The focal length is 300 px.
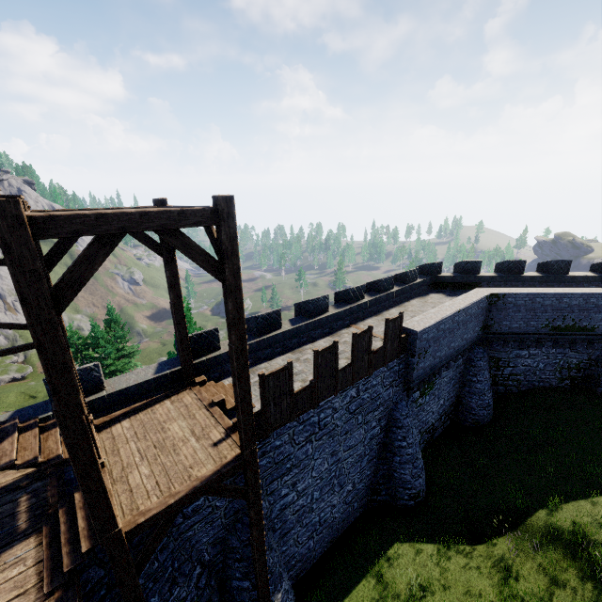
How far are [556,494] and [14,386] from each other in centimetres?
7448

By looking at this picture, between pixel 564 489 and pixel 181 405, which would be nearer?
pixel 181 405

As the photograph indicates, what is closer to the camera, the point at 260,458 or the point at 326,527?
the point at 260,458

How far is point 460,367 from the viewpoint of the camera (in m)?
19.0

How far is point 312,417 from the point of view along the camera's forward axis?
34.6 ft

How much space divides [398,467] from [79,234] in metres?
15.6

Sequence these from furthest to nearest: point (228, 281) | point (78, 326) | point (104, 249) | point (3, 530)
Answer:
point (78, 326)
point (3, 530)
point (228, 281)
point (104, 249)

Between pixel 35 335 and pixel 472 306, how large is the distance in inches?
709

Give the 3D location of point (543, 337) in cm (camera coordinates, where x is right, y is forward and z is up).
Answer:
(1501, 1866, -224)

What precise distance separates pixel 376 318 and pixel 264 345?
737 cm

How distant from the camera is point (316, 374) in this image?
32.8 feet

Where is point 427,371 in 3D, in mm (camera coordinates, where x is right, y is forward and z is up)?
(6154, 14641, -3409)

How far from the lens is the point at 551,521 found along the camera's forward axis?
1268 cm

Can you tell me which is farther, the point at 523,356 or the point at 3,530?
the point at 523,356

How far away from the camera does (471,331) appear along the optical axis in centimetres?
1736

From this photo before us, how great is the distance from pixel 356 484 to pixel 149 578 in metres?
9.16

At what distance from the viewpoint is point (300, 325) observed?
1402cm

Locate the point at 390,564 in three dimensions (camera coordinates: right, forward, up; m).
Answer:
(3.67, 12.28, -10.77)

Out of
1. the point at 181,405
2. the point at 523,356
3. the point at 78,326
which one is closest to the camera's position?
the point at 181,405

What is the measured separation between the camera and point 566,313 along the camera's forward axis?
1798cm

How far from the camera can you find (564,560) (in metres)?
11.5

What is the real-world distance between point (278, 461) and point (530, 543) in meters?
11.4

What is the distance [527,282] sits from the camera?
846 inches
